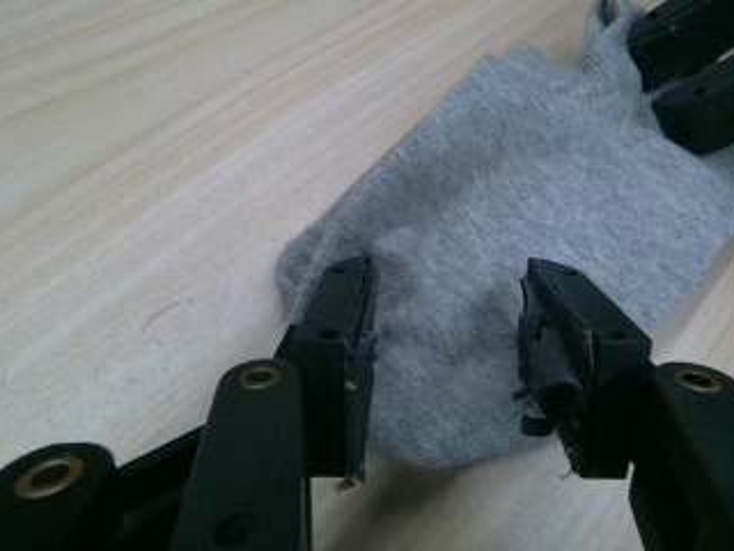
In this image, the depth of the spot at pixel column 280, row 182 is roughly 0.14 m.
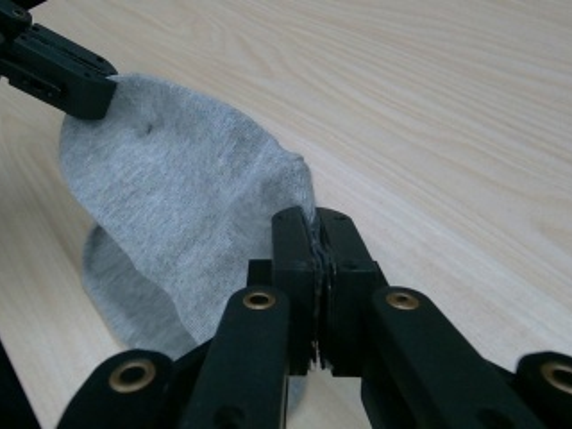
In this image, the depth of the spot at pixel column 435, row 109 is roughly 0.26 m.
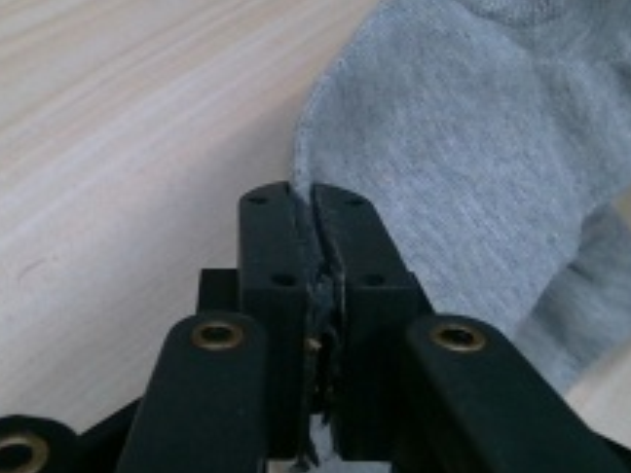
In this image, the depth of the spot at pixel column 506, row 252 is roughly 0.14 m.
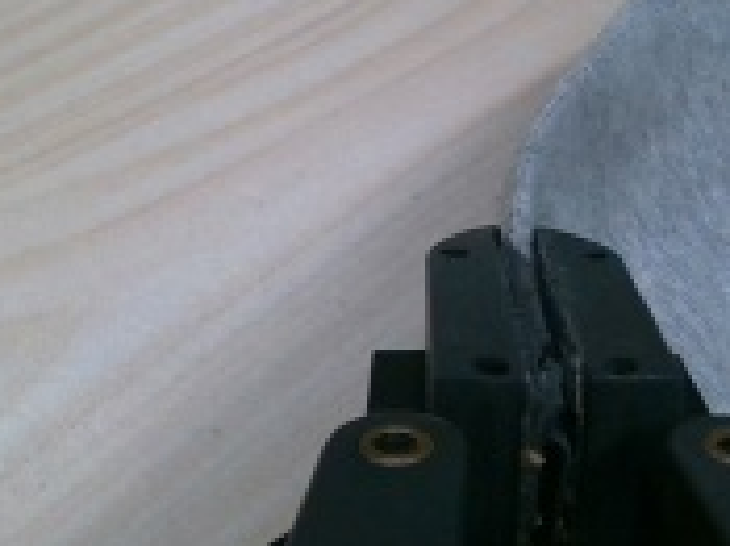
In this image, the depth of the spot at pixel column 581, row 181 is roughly 0.12 m.
